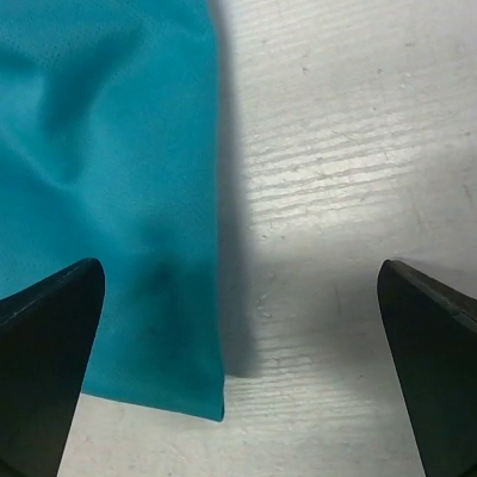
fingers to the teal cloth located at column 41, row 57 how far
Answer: 3.8 in.
